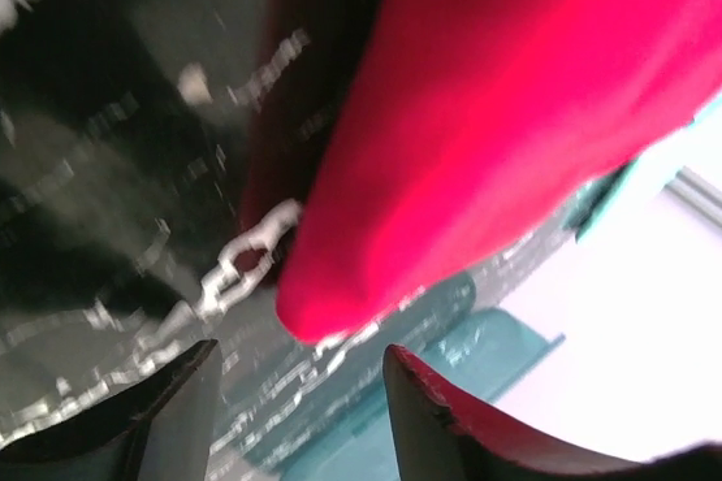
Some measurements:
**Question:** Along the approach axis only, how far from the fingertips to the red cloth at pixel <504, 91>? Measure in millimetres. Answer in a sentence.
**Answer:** The fingertips would draw level with the red cloth at pixel <504, 91> after a forward move of 11 millimetres.

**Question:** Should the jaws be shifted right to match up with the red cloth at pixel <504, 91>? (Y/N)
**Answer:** Y

